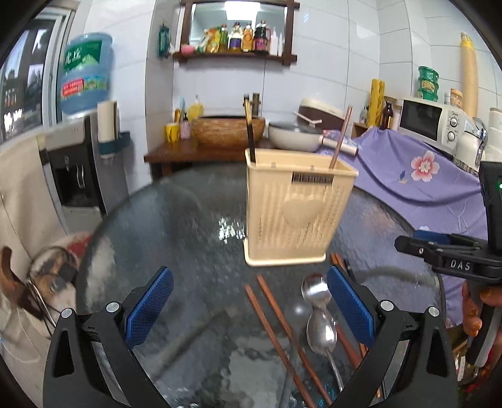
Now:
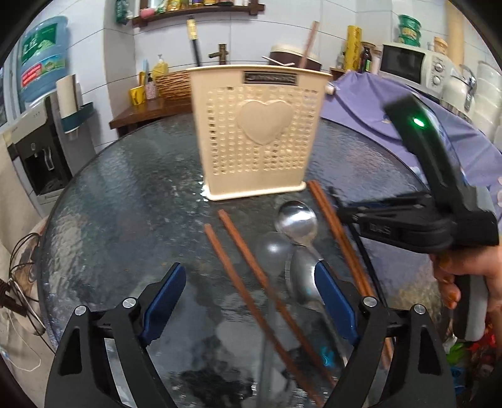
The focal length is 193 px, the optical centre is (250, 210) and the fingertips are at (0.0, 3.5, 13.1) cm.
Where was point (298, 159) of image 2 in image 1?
[323, 237]
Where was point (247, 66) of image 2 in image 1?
[296, 170]
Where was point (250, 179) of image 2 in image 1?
[284, 252]
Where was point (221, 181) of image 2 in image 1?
[262, 252]
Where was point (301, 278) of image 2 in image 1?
[317, 332]
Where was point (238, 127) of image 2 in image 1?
[281, 215]
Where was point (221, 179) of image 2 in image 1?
[261, 251]
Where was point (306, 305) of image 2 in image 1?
[319, 351]
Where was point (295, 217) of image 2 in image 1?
[316, 288]
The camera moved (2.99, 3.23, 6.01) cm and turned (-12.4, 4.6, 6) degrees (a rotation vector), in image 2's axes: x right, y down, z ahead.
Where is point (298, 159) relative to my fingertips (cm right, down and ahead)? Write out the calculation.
In image 1: (323, 237)
Lens distortion: too large to triangulate
Depth ≈ 21.9 cm
Right of the camera ≈ 5.7 cm
Down from the camera ≈ -6.1 cm
From the fingertips = (right, down, depth) − fingertips = (5.7, -6.1, 21.9) − (0.0, 3.5, 13.1) = (5.7, -9.6, 8.8) cm
Is that point where the fingertips would close? no
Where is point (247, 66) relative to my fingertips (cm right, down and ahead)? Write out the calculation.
In image 1: (296, 170)
Lens distortion: too large to triangulate
Depth ≈ 13.3 cm
Right of the camera ≈ -0.3 cm
Down from the camera ≈ -12.5 cm
From the fingertips = (right, down, depth) − fingertips = (-0.3, -12.5, 13.3) − (0.0, 3.5, 13.1) = (-0.3, -16.0, 0.2) cm
Is that point where the fingertips would close? no
